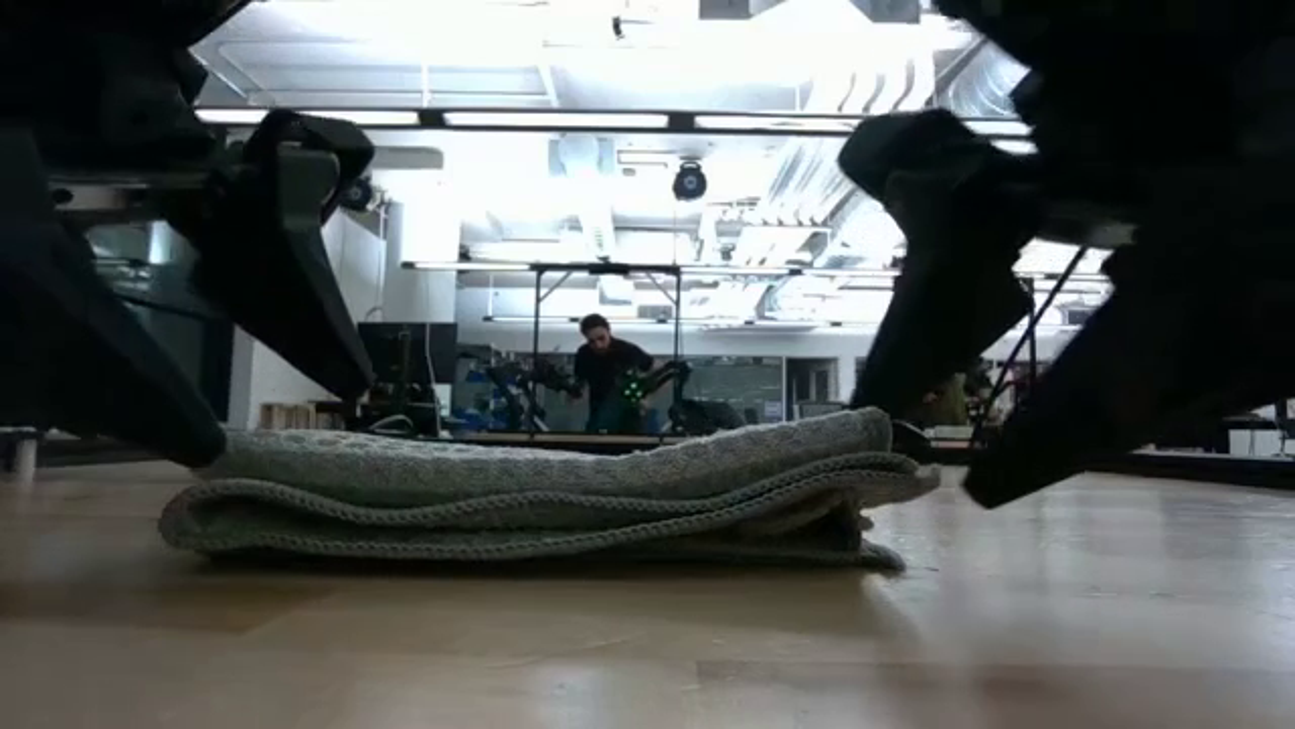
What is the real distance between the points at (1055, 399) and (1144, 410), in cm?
2.3
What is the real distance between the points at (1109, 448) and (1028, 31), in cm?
10.2
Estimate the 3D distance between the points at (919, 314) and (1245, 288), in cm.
7.2
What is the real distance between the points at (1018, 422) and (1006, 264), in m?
0.07
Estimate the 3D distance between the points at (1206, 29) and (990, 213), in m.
0.07
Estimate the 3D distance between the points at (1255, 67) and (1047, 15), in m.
0.04
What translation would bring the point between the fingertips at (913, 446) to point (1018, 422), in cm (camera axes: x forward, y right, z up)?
-2.6, 1.3, 0.9
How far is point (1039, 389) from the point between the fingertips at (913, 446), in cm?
3.6
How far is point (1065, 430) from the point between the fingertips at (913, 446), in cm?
3.7
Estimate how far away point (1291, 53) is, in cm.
13.7
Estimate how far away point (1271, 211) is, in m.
0.12
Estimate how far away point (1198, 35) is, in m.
0.14
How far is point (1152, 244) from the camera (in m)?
0.14
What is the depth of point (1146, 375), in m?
0.14
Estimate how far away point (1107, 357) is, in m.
0.14
